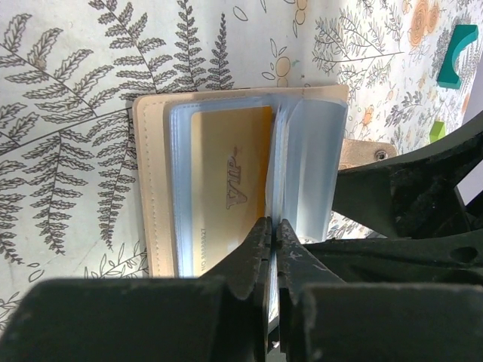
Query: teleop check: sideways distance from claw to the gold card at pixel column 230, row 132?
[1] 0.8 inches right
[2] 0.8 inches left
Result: [2] 0.8 inches left
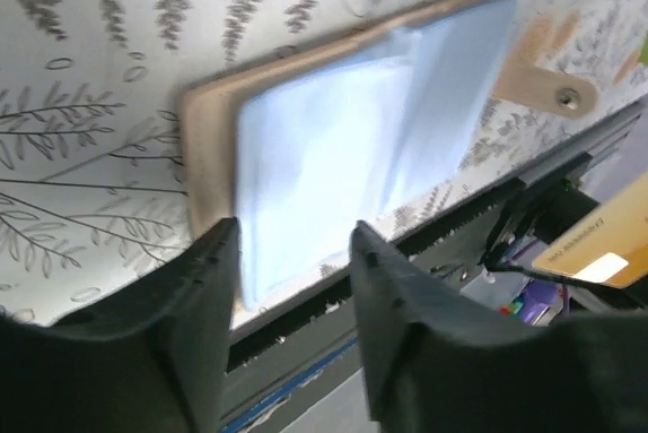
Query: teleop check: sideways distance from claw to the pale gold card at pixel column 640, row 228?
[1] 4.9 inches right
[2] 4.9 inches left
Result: [1] 4.9 inches right
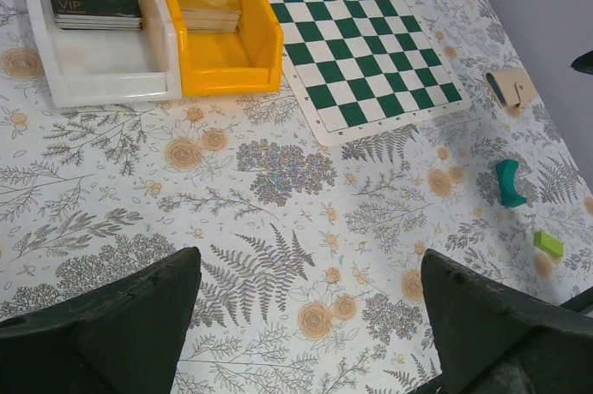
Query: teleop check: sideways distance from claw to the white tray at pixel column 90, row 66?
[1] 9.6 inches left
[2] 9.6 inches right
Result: [1] 9.6 inches left
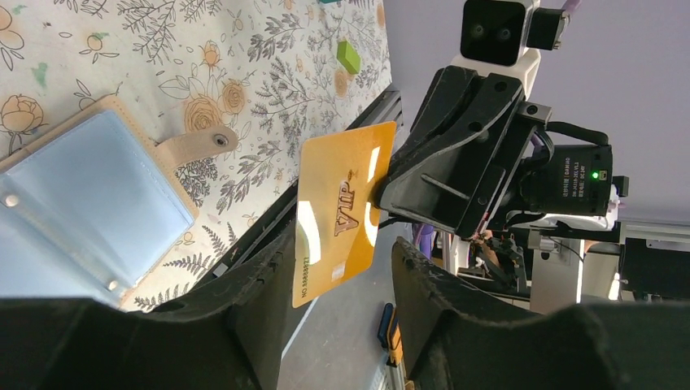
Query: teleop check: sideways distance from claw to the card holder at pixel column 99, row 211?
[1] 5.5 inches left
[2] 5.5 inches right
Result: [1] 5.5 inches left
